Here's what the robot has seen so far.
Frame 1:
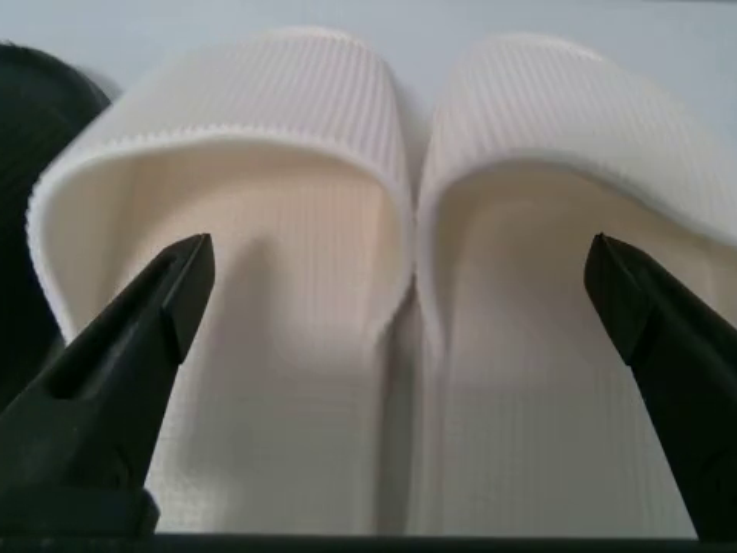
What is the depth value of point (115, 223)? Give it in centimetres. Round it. 16
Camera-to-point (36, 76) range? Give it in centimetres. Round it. 20
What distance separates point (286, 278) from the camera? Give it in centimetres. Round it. 16
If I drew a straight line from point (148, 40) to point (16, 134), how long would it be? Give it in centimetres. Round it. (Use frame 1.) 9
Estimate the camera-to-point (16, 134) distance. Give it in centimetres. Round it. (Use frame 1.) 17
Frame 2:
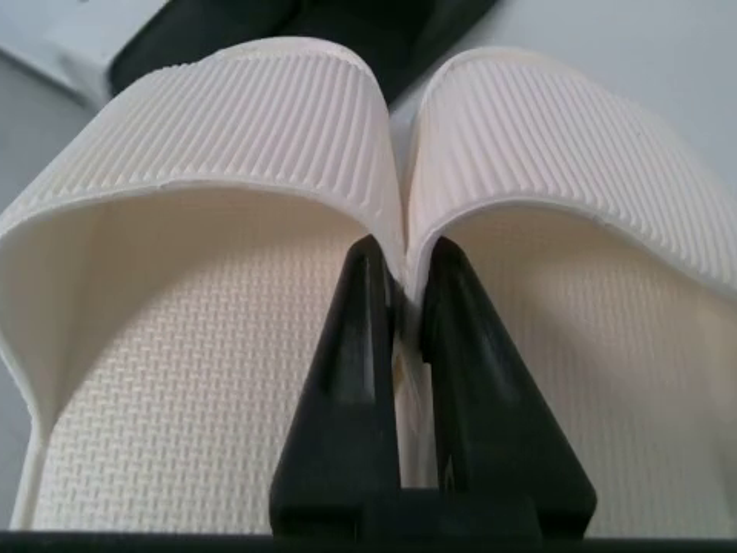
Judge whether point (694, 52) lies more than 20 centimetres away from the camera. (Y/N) Y
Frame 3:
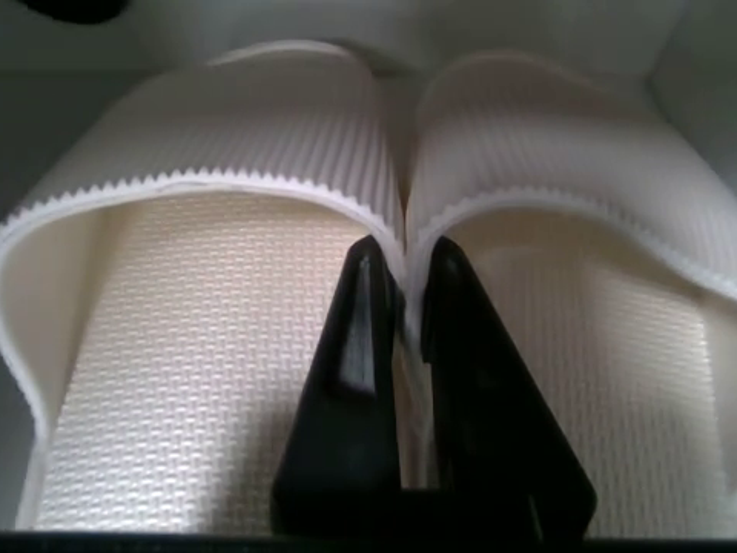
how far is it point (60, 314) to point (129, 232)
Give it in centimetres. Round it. 3
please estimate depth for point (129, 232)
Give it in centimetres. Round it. 15
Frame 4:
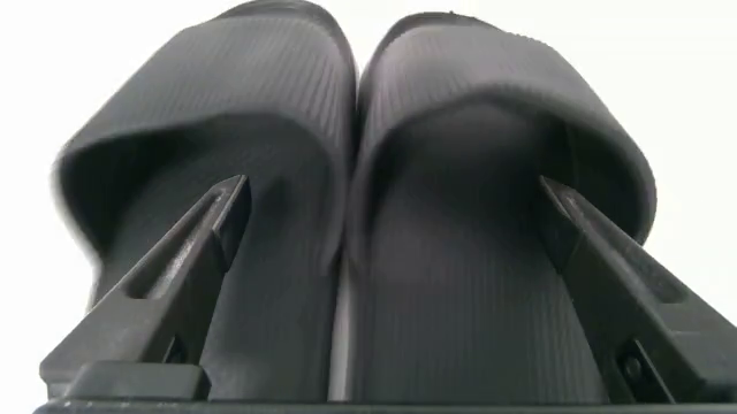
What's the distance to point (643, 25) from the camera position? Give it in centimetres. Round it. 22
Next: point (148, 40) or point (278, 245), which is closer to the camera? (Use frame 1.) point (278, 245)
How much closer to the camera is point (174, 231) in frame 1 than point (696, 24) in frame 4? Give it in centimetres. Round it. 5
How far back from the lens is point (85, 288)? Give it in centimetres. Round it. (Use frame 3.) 14
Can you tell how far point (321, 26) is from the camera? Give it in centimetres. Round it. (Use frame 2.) 30
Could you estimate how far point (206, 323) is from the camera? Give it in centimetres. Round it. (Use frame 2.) 16
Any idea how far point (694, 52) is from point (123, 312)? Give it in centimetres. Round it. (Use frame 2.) 33
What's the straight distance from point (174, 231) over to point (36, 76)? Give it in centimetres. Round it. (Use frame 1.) 10
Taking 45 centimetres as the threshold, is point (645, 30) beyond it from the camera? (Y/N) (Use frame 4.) N
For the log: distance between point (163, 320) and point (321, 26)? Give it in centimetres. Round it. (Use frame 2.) 22
